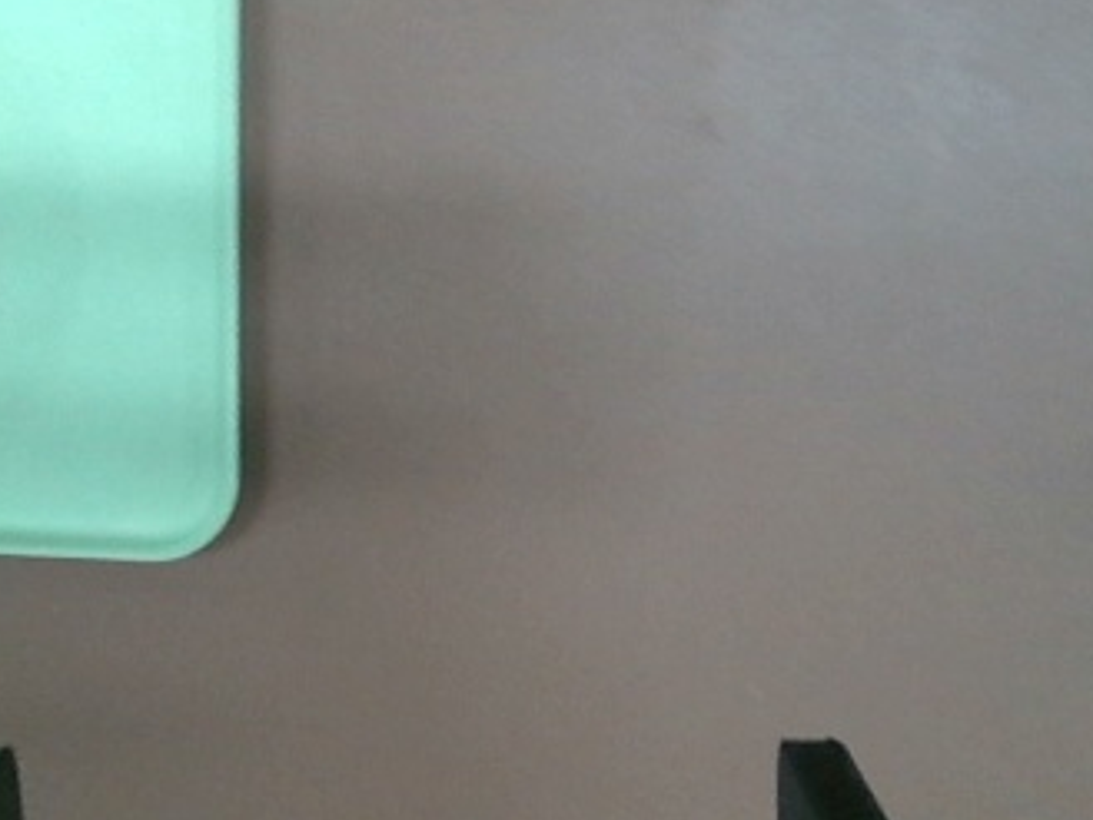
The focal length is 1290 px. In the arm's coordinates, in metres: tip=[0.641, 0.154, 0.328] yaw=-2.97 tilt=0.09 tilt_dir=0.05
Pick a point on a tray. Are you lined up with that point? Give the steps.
Tray: pixel (84, 161)
Spot straight below the gripper: (528, 363)
Offset right in the image ≈ -0.168 m
Offset up in the image ≈ 0.079 m
Image right, in the arm's axes = (cos(yaw), sin(yaw)) = (cos(-2.97), sin(-2.97)) = (-0.985, -0.171)
Image up, in the arm's axes = (-sin(yaw), cos(yaw)) = (0.171, -0.985)
Move = offset right × image right + offset up × image up = -0.168 × (-0.985, -0.171) + 0.079 × (0.171, -0.985) = (0.179, -0.049) m
Goal = tip + move = (0.641, 0.154) + (0.179, -0.049) = (0.820, 0.105) m
Length of the move = √(0.179² + (-0.049)²) = 0.186 m
Lined up (within 0.02 m)? 0.186 ≥ 0.02, so no
